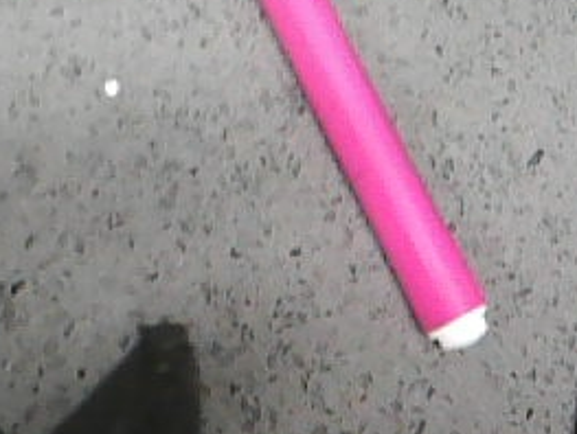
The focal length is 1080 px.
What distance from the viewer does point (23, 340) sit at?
0.740 feet

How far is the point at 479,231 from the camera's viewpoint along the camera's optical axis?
10.45 inches

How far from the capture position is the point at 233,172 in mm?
248

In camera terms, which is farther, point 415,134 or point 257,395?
point 415,134

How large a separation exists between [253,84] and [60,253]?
5.9 centimetres

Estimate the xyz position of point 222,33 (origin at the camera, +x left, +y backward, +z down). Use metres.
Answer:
(0.016, -0.256, -0.043)

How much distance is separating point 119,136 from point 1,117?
25 millimetres

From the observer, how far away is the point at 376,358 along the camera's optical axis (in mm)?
247

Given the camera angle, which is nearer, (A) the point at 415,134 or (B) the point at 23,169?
(B) the point at 23,169

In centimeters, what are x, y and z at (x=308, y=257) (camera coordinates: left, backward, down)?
(-0.5, -24.8, 0.9)

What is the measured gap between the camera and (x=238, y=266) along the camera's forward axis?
9.55 inches

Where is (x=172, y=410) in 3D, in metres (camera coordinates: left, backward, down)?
(0.010, -0.100, 0.017)

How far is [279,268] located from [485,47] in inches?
3.27

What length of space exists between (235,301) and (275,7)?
6.8 cm

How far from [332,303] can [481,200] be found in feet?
0.160

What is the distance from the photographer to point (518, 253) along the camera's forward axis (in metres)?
0.267

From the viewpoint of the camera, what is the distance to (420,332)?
25.1cm

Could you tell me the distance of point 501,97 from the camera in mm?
275

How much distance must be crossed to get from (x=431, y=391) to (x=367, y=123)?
6.2cm

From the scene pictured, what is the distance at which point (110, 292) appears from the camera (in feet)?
0.765
